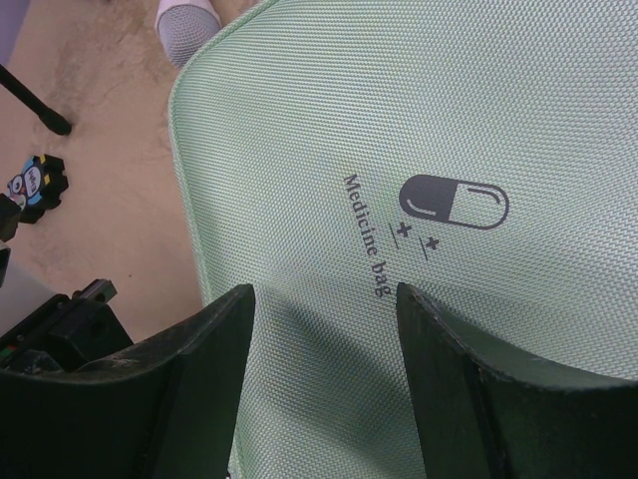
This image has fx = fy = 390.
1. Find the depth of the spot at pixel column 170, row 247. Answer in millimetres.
321
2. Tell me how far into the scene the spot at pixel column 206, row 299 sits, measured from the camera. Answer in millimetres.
173
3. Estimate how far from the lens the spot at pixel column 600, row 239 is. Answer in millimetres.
115
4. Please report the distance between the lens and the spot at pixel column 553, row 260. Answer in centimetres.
12.0
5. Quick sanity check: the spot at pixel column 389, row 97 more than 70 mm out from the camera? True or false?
True.
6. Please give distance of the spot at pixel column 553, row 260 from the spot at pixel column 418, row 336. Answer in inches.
1.9
